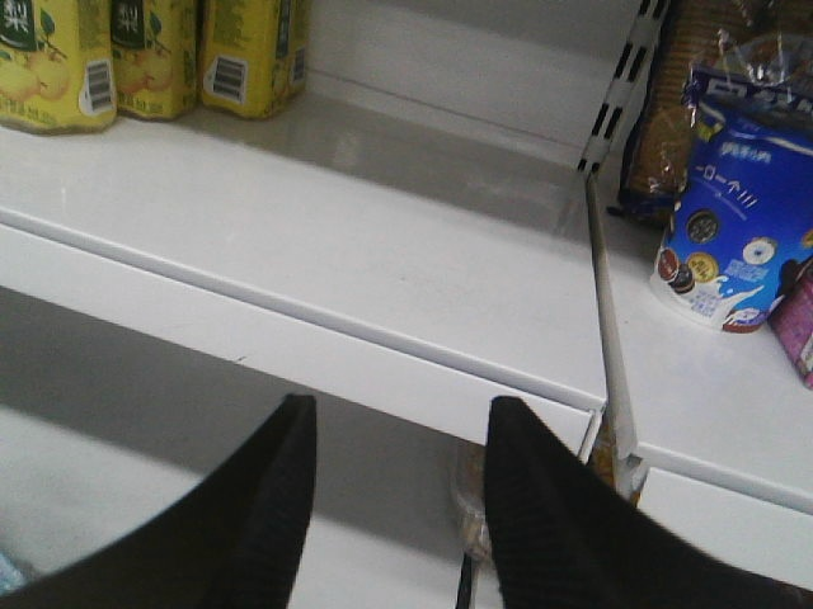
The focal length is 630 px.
The z-distance from the camera to the blue snack bag at (745, 215) is 31.7 cm.
The lateral correction needed for the blue snack bag at (745, 215) is to the right.
